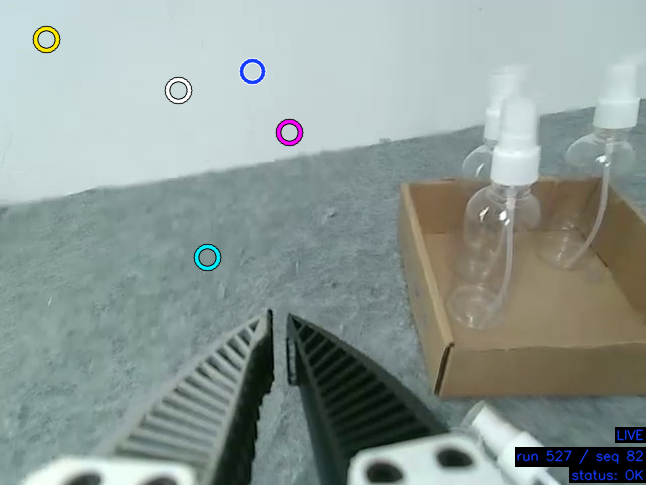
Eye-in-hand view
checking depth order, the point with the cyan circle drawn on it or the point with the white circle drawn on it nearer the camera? That would be the point with the cyan circle drawn on it.
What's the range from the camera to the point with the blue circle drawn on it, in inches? 20.7 in, roughly.
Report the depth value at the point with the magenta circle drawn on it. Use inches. Roughly 22.4 in.
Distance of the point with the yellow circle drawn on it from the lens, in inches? 17.8 in or so.
